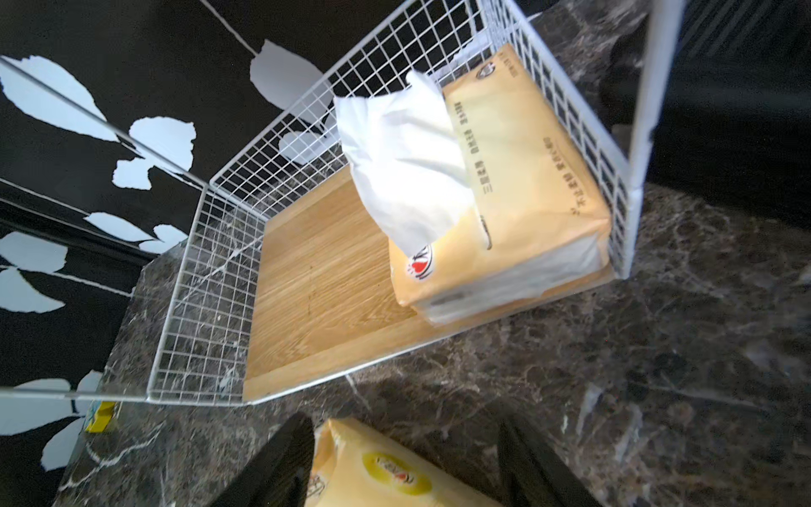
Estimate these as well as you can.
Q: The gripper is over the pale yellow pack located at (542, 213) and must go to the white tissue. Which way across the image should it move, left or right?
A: left
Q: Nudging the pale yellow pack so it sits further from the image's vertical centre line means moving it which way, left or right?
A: right
